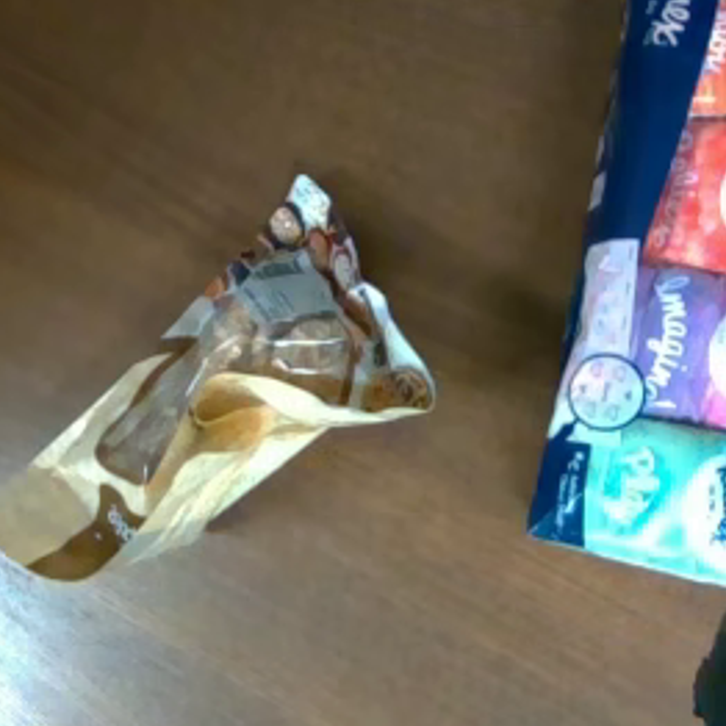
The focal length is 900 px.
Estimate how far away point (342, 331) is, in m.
0.370
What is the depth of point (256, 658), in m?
0.414
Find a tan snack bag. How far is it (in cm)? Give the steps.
Pixel: (284, 361)
Edges: (82, 578), (370, 286)
Span in the image = sqrt((370 - 82)^2 + (578 - 286)^2) = 410 px
Physical span ≈ 17.3 cm
Distance from the camera = focal length * physical span / span in the image = 900 * 17.3 / 410 = 38.0 cm
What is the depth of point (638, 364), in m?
0.313
